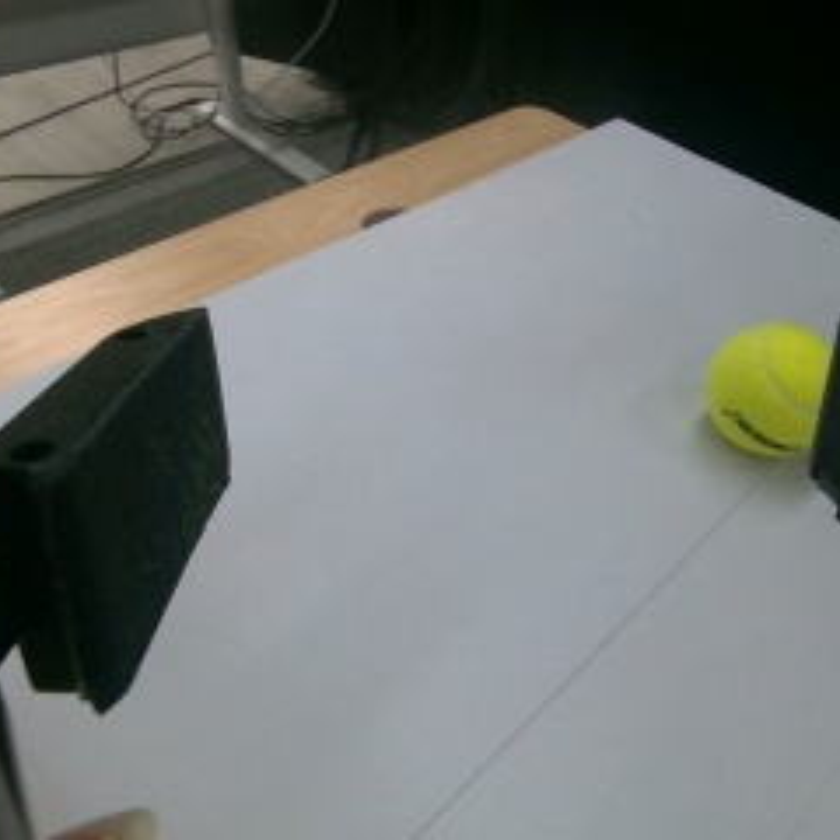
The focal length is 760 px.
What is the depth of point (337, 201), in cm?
58.1
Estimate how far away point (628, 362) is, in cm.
44.1
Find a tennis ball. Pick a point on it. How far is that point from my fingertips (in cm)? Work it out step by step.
Where the fingertips would meet: pixel (505, 387), depth ≈ 10.8 cm
Tennis ball: pixel (768, 365), depth ≈ 35.7 cm
Forward = object depth - fingertip depth = 35.7 - 10.8 = 24.9 cm
Right of the fingertips ≈ 13.5 cm
Down from the fingertips ≈ -2.1 cm
Total distance = √(forward² + right² + down²) = √(24.9² + 13.5² + (-2.1)²) = 28.4 cm
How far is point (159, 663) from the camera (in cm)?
28.9
